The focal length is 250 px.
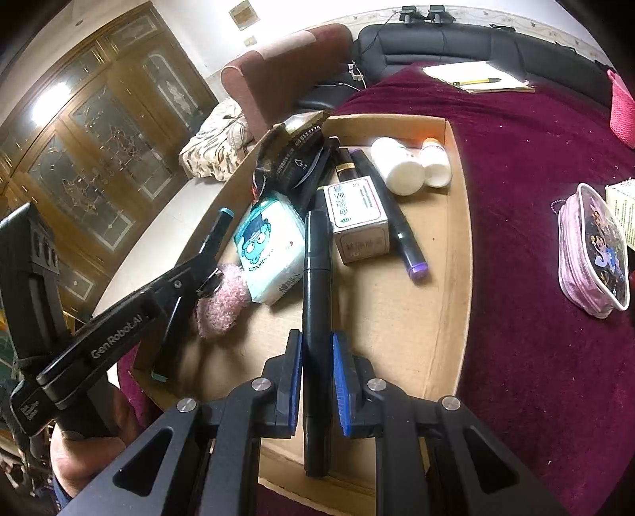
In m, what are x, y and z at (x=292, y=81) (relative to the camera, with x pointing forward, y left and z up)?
(1.065, 0.131, 0.959)

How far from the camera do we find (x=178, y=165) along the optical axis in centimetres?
247.0

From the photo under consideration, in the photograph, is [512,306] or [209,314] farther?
[209,314]

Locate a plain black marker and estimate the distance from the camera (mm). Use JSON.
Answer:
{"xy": [316, 302], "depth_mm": 119}

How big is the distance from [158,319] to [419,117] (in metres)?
0.261

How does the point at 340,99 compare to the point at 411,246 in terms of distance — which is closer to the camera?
the point at 411,246

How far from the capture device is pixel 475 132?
0.219m

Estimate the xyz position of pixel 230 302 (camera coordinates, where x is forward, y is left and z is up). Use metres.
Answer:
(0.158, 0.059, -0.030)

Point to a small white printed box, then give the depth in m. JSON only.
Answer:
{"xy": [359, 218], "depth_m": 0.141}

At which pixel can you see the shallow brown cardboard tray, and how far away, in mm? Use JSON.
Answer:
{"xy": [456, 222], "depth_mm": 143}

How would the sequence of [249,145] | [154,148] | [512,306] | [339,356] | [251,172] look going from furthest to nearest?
[154,148]
[249,145]
[251,172]
[512,306]
[339,356]

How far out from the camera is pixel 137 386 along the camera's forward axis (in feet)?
0.537

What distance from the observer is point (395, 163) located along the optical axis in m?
0.163

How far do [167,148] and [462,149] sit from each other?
3069mm

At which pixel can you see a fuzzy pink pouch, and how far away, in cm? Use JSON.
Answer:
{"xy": [222, 302], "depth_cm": 15.7}

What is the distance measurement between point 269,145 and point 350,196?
0.315ft

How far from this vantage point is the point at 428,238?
162 mm

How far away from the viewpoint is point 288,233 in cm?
15.3

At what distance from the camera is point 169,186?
8.042ft

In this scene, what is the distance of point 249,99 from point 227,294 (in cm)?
120.3

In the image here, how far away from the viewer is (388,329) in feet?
0.445
